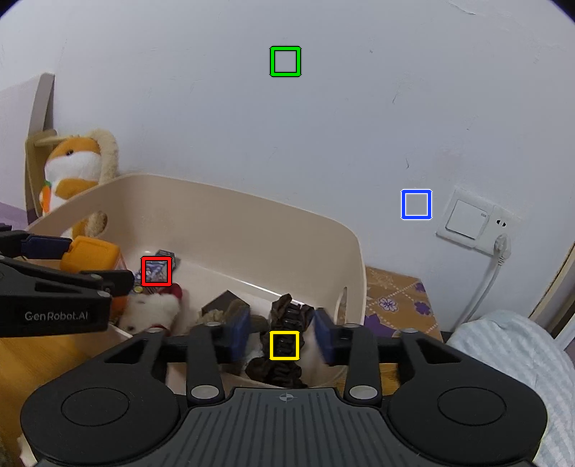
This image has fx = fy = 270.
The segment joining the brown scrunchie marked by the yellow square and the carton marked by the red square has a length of 17.7 centimeters.
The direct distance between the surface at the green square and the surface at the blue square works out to 28.5 centimeters.
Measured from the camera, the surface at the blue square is 37.8 centimeters away.
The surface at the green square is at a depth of 29.7 centimeters.
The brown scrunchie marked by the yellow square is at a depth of 23.2 centimeters.
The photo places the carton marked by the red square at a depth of 29.5 centimeters.
